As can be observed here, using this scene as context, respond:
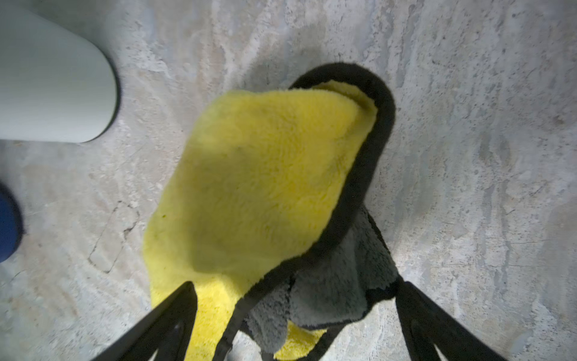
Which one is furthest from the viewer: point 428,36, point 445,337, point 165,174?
point 165,174

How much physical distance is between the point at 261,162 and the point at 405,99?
0.104 m

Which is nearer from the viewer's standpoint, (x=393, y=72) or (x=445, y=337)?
(x=445, y=337)

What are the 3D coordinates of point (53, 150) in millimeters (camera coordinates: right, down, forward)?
(-177, -19, 149)

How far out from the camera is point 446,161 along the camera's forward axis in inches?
5.10

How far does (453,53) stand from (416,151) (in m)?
0.057

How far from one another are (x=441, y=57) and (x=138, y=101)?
0.200 meters

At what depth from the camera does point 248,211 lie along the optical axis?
0.273ft

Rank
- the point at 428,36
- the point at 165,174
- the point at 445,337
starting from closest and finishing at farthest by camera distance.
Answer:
the point at 445,337
the point at 428,36
the point at 165,174

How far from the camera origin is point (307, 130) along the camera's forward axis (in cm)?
7.9

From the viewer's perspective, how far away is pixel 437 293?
13.8cm

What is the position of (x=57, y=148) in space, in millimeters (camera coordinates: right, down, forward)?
(-174, -21, 148)

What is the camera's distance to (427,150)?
130 millimetres

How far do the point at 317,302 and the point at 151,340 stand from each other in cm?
6.4

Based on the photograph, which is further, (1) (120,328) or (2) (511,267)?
(1) (120,328)

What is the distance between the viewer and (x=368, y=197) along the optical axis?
136 millimetres

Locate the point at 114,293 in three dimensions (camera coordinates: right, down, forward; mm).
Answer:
(-140, 83, 158)

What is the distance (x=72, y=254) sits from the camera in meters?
0.157

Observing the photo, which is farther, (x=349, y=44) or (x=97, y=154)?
(x=97, y=154)

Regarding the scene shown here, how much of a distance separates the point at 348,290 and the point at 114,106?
176 millimetres

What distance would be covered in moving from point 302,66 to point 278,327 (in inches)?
5.66

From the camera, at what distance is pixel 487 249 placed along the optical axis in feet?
0.436

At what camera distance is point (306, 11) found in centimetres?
12.6
